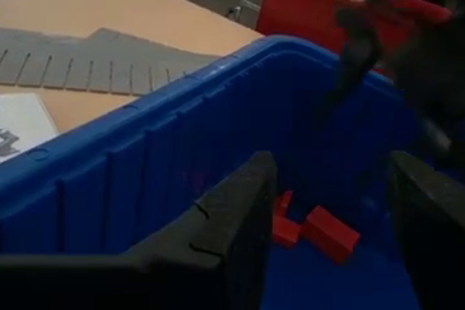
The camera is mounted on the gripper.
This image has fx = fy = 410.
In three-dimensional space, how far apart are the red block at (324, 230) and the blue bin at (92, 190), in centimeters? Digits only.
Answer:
29.0
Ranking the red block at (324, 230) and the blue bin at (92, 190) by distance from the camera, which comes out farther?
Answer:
red block
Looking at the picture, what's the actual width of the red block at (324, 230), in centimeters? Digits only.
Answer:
3.7
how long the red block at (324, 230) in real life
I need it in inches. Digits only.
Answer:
2.4
